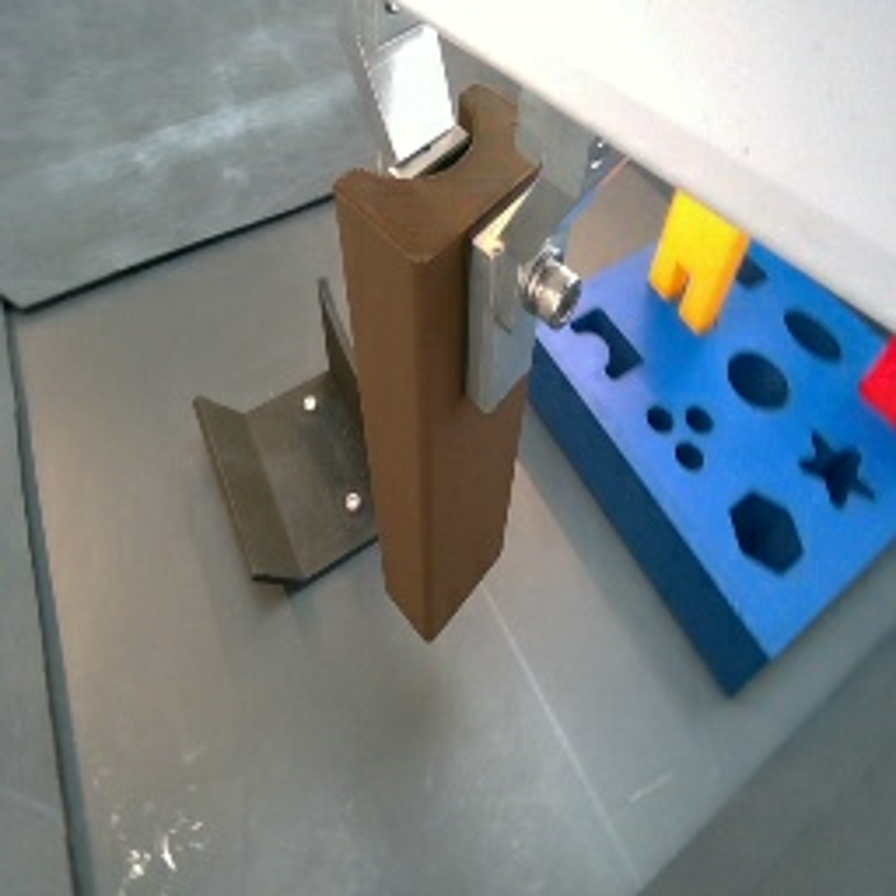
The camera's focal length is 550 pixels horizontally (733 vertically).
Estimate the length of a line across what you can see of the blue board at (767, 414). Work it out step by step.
True span ≈ 23.5 cm
Edge pixels: (613, 519), (880, 338)
Apparent span = √((880 - 613)² + (519 - 338)²) = 323 px
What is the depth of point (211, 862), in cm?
28.1
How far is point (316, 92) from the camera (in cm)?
53.1
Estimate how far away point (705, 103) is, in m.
0.064
